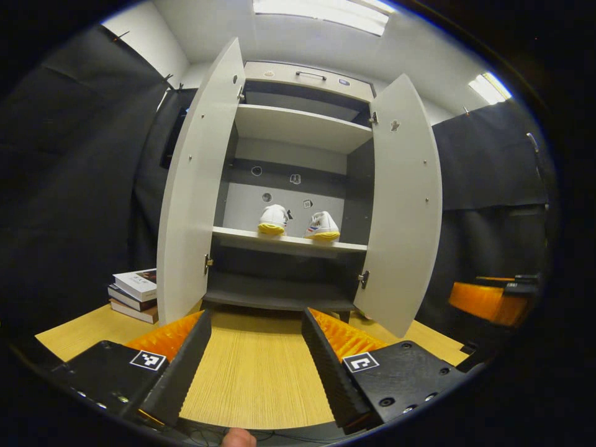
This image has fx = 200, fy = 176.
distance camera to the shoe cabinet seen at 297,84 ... 54.9 cm
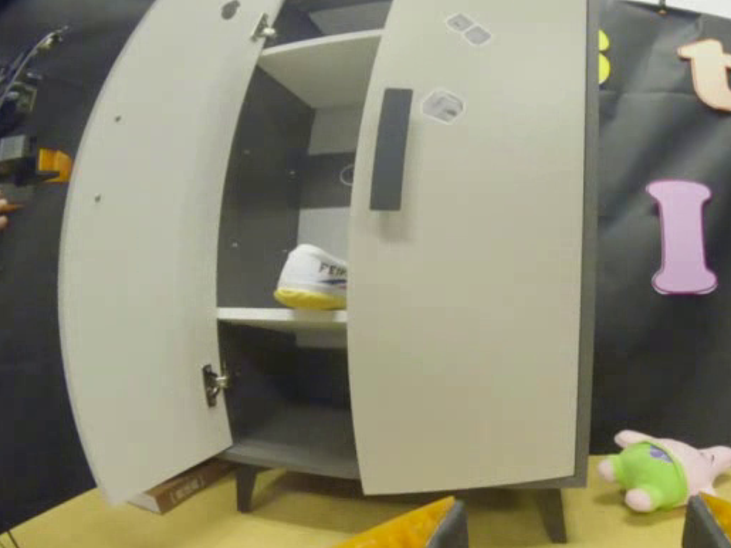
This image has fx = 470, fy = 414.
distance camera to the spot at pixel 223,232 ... 65.3 cm
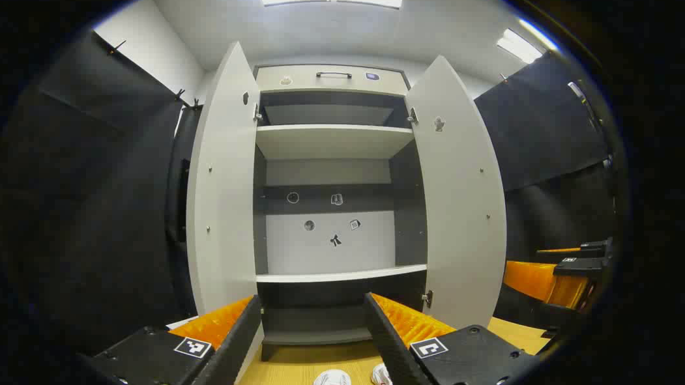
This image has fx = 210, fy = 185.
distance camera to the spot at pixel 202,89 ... 143.5 cm
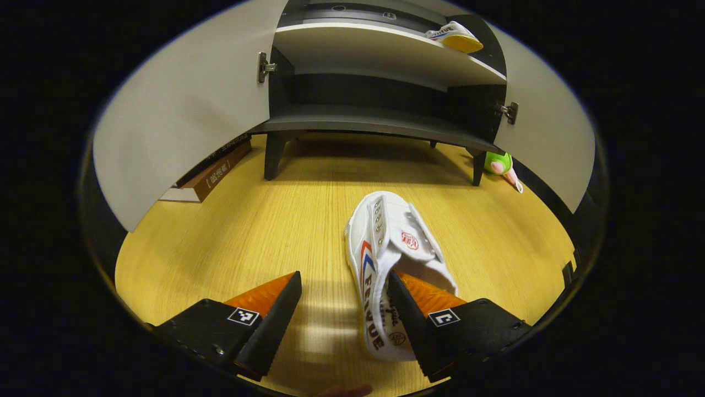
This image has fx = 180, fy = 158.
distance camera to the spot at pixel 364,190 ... 28.4 cm
